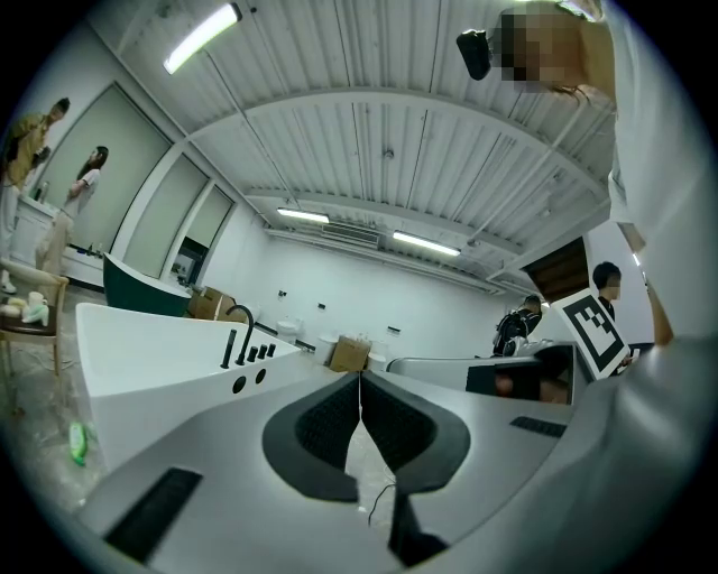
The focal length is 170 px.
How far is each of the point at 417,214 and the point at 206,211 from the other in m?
4.034

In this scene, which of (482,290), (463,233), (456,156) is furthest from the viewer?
(482,290)

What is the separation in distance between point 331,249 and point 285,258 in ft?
4.277

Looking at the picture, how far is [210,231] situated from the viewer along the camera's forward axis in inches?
111.71

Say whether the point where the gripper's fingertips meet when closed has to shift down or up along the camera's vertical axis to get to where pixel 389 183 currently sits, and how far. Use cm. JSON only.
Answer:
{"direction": "up", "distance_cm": 151.0}

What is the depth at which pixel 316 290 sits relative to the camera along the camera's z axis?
13.379ft

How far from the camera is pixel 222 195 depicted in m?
2.814

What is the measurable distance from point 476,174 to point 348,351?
10.459ft

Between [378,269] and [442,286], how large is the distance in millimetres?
1589

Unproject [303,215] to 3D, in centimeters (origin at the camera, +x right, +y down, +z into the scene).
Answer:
(-106.8, -139.1, 308.6)

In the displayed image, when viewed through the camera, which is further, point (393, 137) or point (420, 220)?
point (420, 220)

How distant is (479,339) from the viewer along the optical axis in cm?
342.3

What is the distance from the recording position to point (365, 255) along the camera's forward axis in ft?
13.442

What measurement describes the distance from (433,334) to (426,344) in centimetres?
27.6

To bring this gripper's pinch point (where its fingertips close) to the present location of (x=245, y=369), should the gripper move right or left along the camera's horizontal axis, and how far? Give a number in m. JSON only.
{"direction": "left", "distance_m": 0.607}

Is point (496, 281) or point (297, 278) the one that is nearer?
point (496, 281)

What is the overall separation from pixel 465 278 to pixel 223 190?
5.487m

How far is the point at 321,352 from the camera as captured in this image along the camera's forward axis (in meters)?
2.959

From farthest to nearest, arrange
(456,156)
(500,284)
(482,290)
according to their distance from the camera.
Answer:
(482,290) > (500,284) > (456,156)

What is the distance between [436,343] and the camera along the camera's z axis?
353.3cm

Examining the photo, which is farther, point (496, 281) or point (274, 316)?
point (274, 316)

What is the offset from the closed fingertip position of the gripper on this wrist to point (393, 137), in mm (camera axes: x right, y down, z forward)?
(370, -1670, 1347)

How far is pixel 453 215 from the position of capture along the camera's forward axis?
227.6 cm

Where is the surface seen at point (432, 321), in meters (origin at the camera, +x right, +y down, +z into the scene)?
(1.699, 0.790, 3.651)

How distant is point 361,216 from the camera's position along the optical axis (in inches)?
124.06

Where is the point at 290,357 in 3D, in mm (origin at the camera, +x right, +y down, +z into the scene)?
(-556, 576, 1271)

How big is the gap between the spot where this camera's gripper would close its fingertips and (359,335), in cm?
311.5
